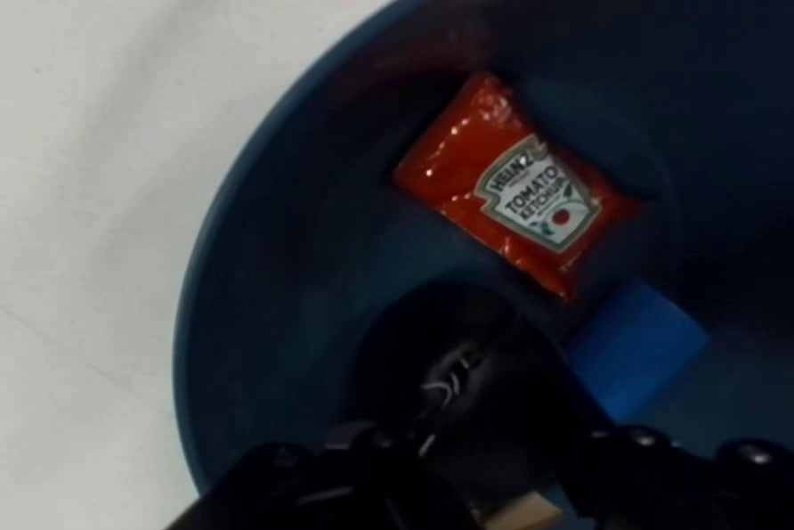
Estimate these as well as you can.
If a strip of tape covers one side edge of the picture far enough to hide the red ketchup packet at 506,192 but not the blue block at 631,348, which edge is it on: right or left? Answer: left
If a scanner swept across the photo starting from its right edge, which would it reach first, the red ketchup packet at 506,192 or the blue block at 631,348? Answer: the blue block
